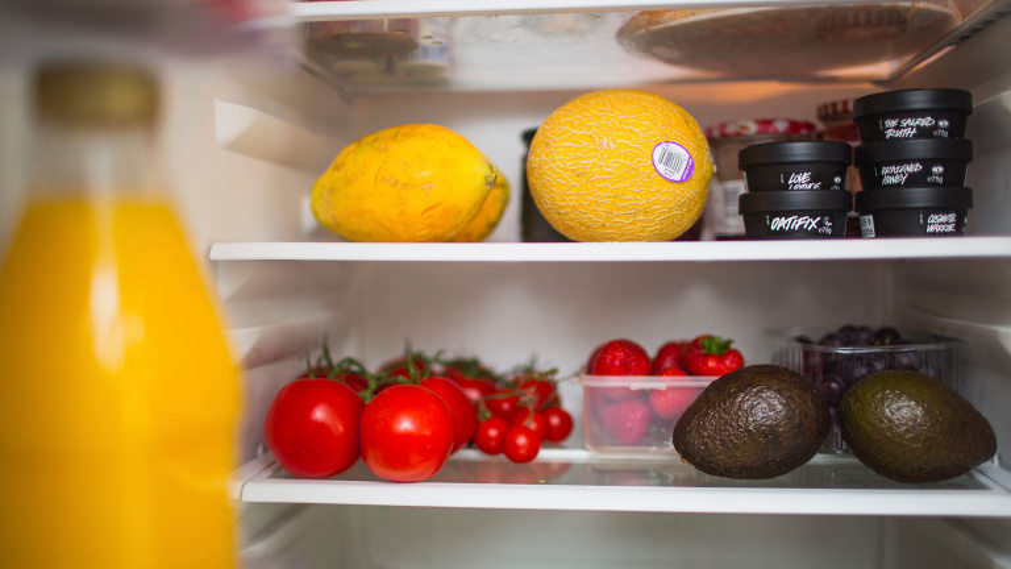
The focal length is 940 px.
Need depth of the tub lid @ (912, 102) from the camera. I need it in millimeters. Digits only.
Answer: 706
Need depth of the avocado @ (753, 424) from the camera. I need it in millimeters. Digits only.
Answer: 676
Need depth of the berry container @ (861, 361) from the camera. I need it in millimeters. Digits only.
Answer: 759
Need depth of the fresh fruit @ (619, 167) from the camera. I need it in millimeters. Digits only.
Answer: 712
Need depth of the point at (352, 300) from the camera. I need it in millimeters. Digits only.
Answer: 976
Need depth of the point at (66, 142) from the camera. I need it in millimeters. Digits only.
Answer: 357
